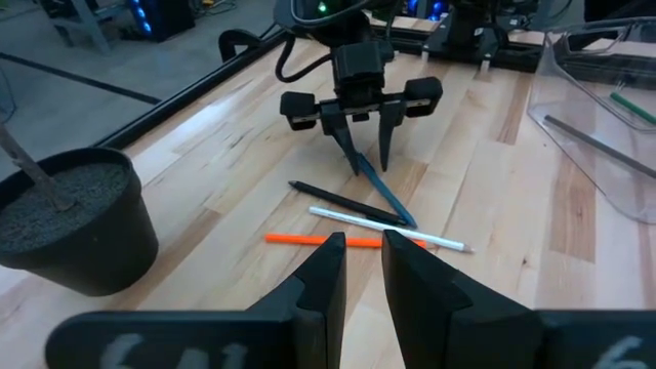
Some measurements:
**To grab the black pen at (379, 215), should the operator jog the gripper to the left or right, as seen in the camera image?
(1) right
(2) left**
1

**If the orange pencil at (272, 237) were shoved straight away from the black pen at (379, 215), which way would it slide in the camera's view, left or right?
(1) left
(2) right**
1

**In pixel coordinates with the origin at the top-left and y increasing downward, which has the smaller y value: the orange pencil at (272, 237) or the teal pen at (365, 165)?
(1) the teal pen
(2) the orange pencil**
1

